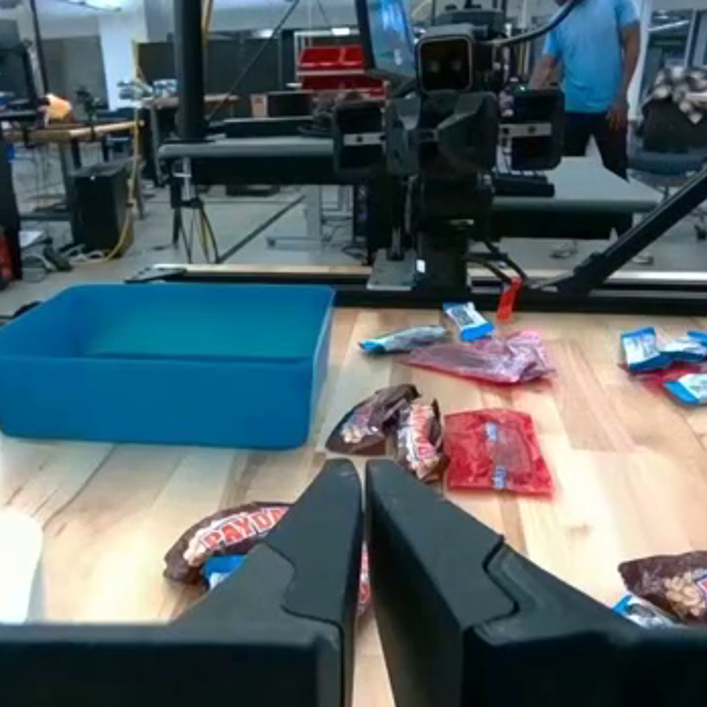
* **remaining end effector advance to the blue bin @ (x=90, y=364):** 324mm
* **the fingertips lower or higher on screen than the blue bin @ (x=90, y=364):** Lower
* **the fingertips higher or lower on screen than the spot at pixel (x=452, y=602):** Higher
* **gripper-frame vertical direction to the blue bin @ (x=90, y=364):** Down
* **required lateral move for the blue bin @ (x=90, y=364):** Left
